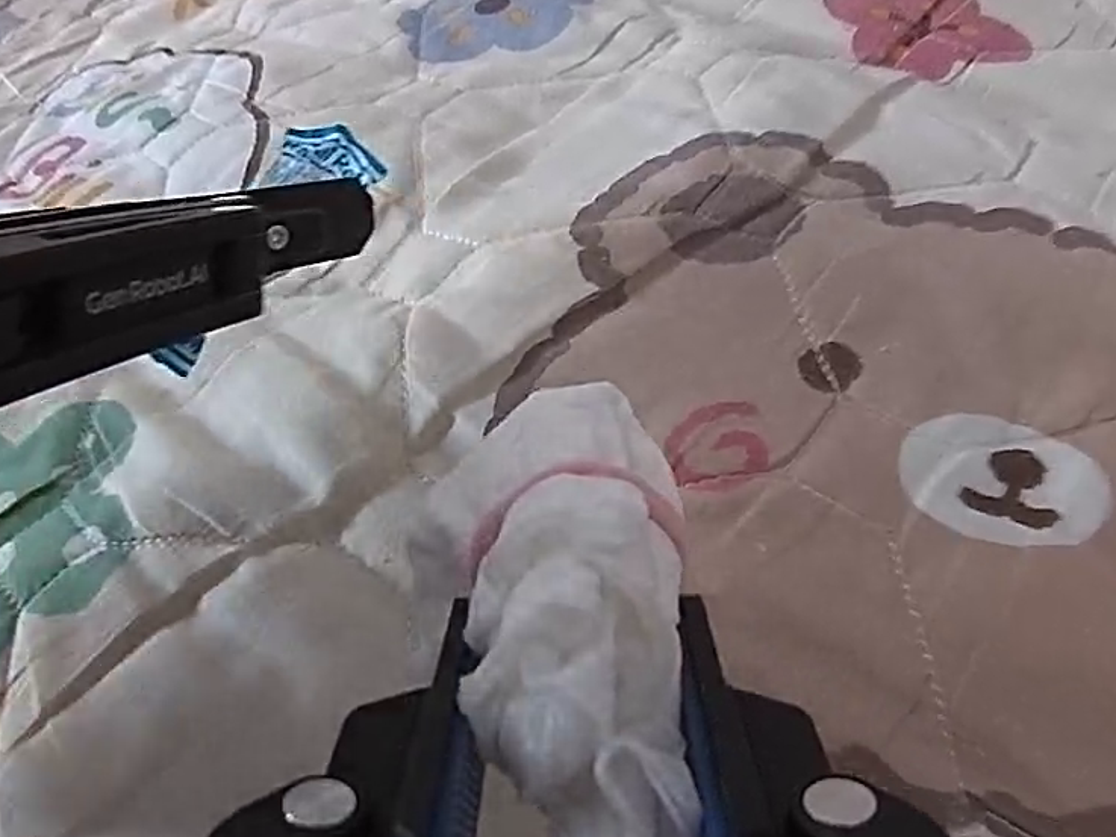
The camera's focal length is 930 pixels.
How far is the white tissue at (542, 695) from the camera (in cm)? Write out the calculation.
Real size ≈ 2.4 cm
Edge pixels: (466, 717), (678, 658)
Size in pixels = sqrt((678 - 466)^2 + (717 - 658)^2) = 220 px
Depth = focal length * real size / size in pixels = 930 * 2.4 / 220 = 10.1 cm
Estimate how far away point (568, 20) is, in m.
0.360
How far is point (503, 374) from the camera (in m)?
0.224
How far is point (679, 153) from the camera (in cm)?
28.0
